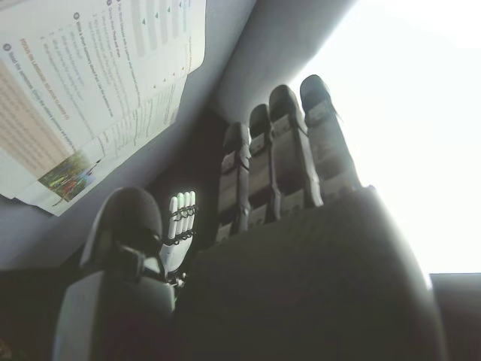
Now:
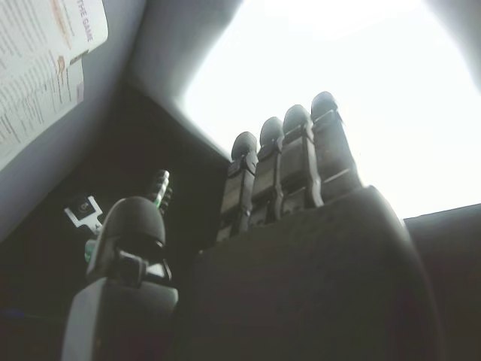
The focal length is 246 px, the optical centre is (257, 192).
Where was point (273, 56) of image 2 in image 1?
[355, 85]
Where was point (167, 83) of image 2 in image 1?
[245, 109]
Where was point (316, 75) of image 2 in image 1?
[401, 104]
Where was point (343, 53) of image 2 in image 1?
[436, 83]
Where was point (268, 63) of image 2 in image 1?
[349, 91]
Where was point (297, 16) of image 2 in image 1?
[386, 46]
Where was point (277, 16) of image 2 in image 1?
[364, 46]
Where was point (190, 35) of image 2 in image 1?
[274, 66]
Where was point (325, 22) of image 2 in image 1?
[417, 51]
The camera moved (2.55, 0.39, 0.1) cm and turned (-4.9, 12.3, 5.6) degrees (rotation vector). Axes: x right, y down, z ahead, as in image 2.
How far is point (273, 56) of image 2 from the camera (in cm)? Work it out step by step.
Same point in image 1: (355, 85)
Lens distortion: small
With the camera's turn undone = (355, 85) rotated by (4.9, -12.3, -5.6) degrees = (289, 59)
Shift in x = 289 − 273 = 16 px
Pixels from centre = 289 − 257 = 32 px
Depth = (focal length × move right − pixels from centre × move ahead) / shift = (246 × 2.55 − 32 × 0.1) / 16 = (627.3 − 3.2) / 16 = 624.1 / 16 = 39.0 cm
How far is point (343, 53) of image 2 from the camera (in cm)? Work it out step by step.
Same point in image 1: (436, 83)
Lens distortion: small
With the camera's turn undone = (436, 83) rotated by (4.9, -12.3, -5.6) degrees = (360, 58)
Shift in x = 360 − 343 = 17 px
Pixels from centre = 360 − 257 = 103 px
Depth = (focal length × move right − pixels from centre × move ahead) / shift = (246 × 2.55 − 103 × 0.1) / 17 = (627.3 − 10.3) / 17 = 617 / 17 = 36.3 cm
